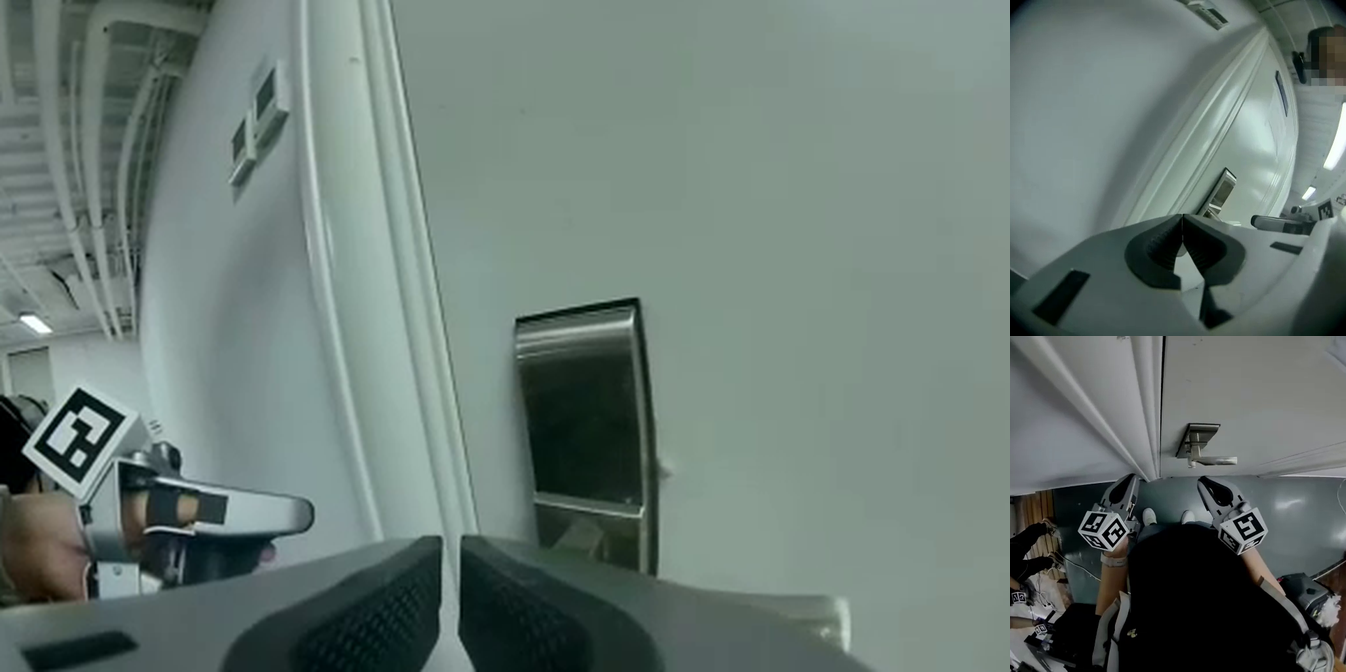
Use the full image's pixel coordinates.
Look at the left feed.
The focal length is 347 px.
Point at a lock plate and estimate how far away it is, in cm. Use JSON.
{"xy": [582, 405], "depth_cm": 16.8}
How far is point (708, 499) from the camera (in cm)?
14.1
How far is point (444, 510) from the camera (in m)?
0.255
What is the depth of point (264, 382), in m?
0.469
